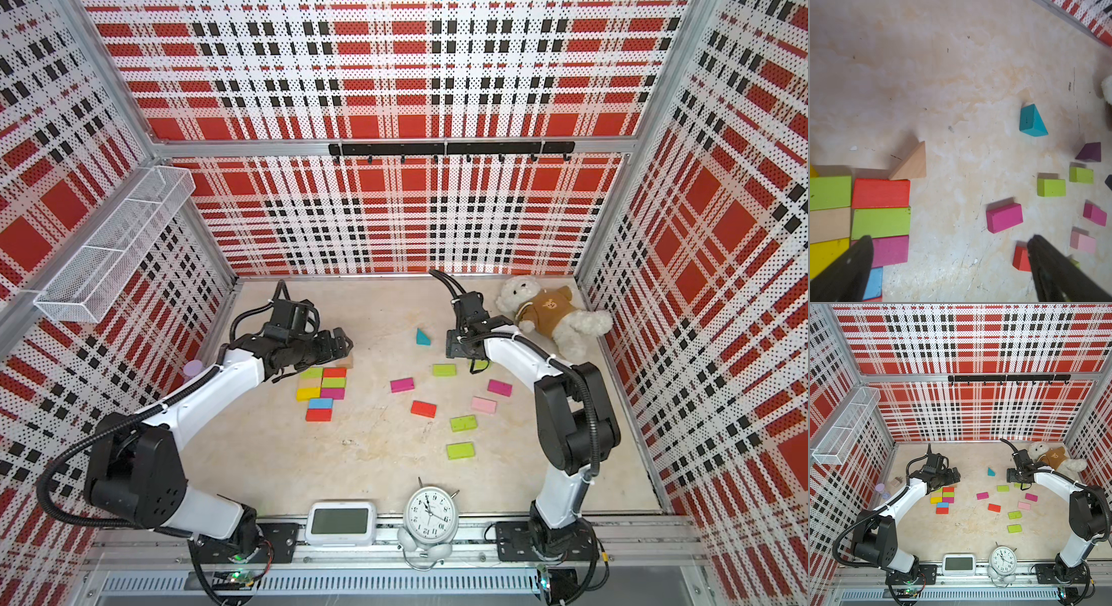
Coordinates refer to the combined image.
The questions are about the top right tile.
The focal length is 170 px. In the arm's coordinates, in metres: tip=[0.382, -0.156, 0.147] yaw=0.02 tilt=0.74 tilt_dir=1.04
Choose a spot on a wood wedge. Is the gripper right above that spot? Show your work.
Wood wedge: pixel (912, 164)
Spot straight below the gripper: (907, 208)
Error right in the picture ≈ 0.001 m
Error up in the picture ≈ 0.048 m
Picture right, in the arm's axes = (cos(yaw), sin(yaw)) = (cos(0.02), sin(0.02)) = (1.000, 0.020)
Picture up, in the arm's axes = (-sin(yaw), cos(yaw)) = (-0.020, 1.000)
Move = error right × picture right + error up × picture up = 0.001 × (1.000, 0.020) + 0.048 × (-0.020, 1.000) = (0.000, 0.048) m
New position = tip + move = (0.382, -0.156) + (0.000, 0.048) = (0.382, -0.108) m
Length of the move = √(0.000² + 0.048²) = 0.048 m
Lined up (within 0.02 m)? 0.048 ≥ 0.02, so no
